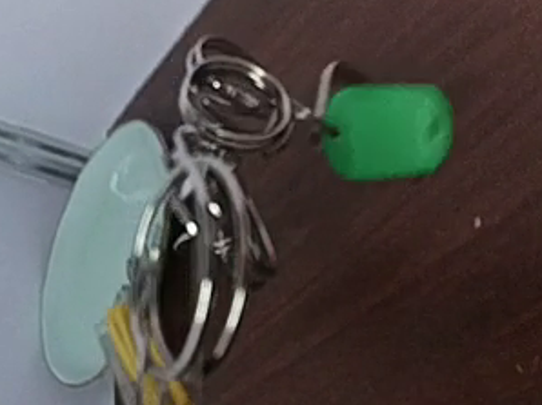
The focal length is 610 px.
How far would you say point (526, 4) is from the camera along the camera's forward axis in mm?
215

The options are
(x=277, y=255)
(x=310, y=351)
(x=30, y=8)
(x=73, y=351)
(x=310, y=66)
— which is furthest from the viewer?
(x=30, y=8)

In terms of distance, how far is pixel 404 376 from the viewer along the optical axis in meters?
0.213

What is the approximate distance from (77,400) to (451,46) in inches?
14.81

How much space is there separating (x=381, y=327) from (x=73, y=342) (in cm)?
26.6

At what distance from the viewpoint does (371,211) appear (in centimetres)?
25.1

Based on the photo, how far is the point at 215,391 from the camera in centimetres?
29.7

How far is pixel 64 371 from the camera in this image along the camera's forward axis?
0.401 m

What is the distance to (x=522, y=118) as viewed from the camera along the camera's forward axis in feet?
0.674

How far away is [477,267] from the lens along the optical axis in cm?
20.4

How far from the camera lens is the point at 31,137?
0.537 m

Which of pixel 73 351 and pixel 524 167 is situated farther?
pixel 73 351

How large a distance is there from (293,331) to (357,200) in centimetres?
6.4

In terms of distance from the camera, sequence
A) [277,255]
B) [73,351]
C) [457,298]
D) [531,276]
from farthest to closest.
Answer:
[73,351] → [277,255] → [457,298] → [531,276]

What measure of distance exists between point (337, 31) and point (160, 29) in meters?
0.220

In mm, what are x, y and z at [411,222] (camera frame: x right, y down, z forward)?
(54, 7, 232)

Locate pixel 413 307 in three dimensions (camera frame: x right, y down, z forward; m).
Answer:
(0.053, 0.038, 0.220)

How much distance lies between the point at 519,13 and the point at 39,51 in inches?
15.07

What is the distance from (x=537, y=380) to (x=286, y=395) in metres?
0.118

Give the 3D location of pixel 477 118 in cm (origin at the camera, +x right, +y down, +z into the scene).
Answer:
(7.7, -3.2, 22.1)

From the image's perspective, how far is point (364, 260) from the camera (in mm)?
246

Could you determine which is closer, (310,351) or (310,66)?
(310,351)

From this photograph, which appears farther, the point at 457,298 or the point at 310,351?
the point at 310,351
